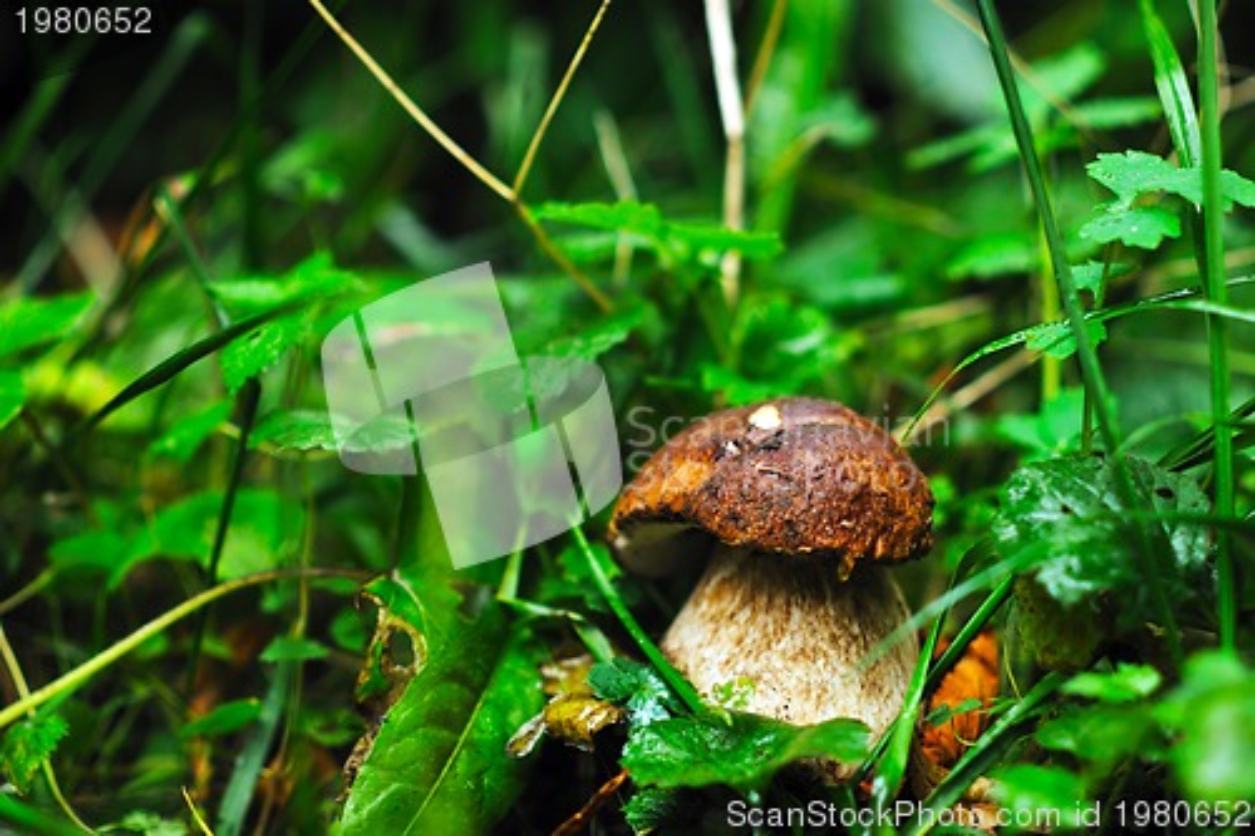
Q: teleop here, will the mushroom at pixel (786, 558) fit between the pads at 6 centimeters open? Return JSON.
A: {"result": false}
Q: How far does the green leaf at pixel (734, 749) extend at its longest in cm? Return JSON.
A: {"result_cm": 5.3}
Q: What depth would a depth sensor at the camera report for the brown mushroom cap at pixel (776, 490) in cm? Return JSON.
A: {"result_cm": 36.3}
Q: How much length does the white mushroom stem at pixel (796, 638) have in cm? Return JSON.
A: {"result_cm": 6.0}
